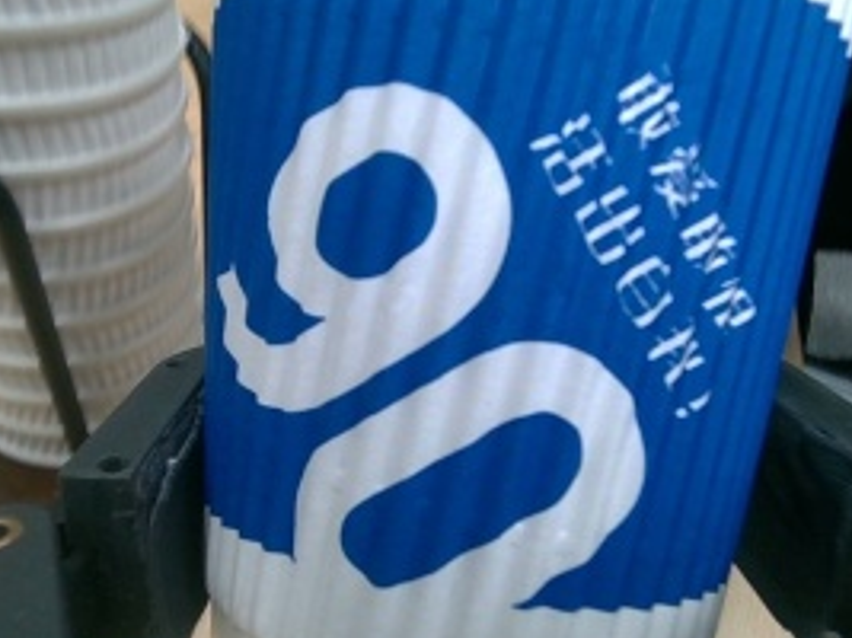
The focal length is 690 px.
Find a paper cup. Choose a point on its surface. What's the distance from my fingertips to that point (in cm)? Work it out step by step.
Where the fingertips would meet: at (449, 393), depth ≈ 11.4 cm
Paper cup: at (518, 164), depth ≈ 5.2 cm
Ahead = object depth − fingertip depth = 5.2 − 11.4 = -6.2 cm
Right of the fingertips ≈ 0.0 cm
Down from the fingertips ≈ -2.1 cm
Straight-line distance = √(ahead² + right² + down²) = √((-6.2)² + 0.0² + (-2.1)²) = 6.5 cm
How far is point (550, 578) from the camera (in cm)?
6.0
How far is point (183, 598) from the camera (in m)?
0.07
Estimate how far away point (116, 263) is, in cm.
17.4
